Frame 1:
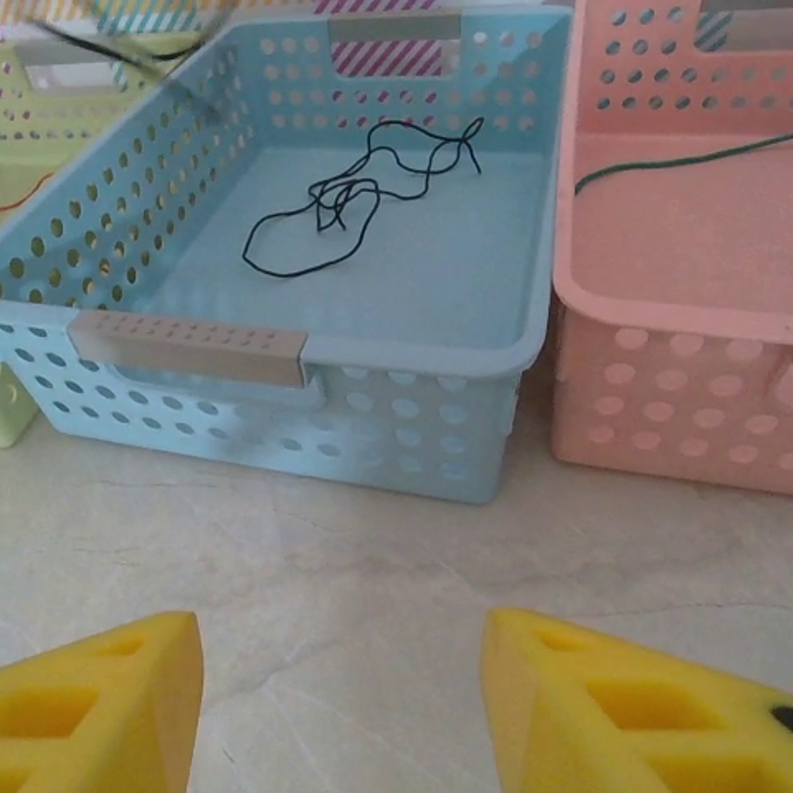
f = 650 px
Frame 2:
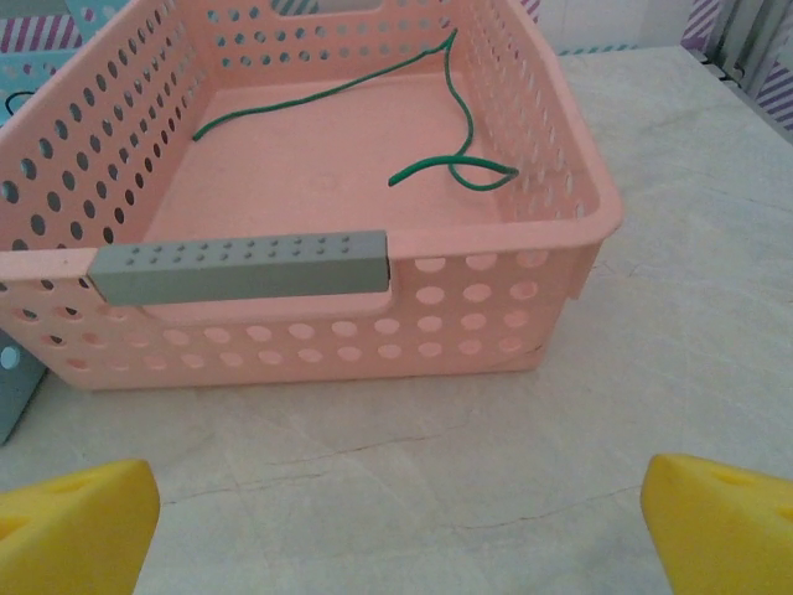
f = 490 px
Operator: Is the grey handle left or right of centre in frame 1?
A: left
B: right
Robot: A
